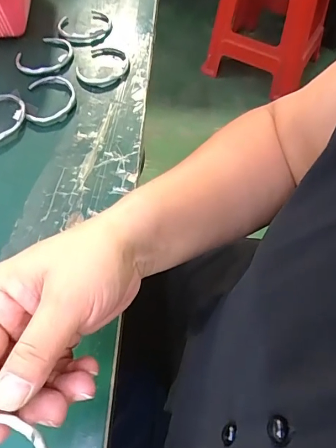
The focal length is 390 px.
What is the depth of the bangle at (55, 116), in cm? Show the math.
Edges: (28, 89), (74, 89)
Physical size ≈ 4.9 cm
Size in the image = 74 - 28 = 46 px
Distance = focal length * physical size / size in the image = 390 * 4.9 / 46 = 41.5 cm
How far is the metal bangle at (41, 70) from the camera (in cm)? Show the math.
Edges: (19, 71), (69, 42)
Physical size ≈ 6.7 cm
Size in the image = sqrt((69 - 19)^2 + (71 - 42)^2) = 58 px
Distance = focal length * physical size / size in the image = 390 * 6.7 / 58 = 45.1 cm
